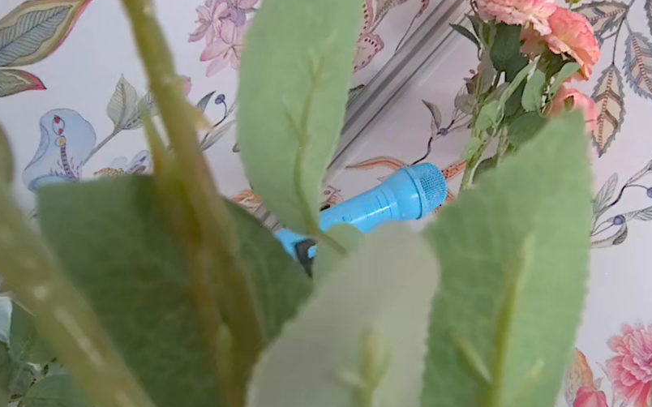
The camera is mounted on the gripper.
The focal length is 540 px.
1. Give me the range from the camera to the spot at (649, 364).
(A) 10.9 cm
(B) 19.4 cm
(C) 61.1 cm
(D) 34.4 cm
(C)
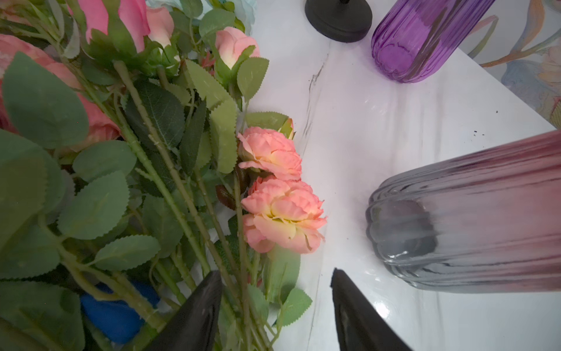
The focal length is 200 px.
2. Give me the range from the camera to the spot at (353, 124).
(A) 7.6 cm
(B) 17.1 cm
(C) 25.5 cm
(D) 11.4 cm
(C)
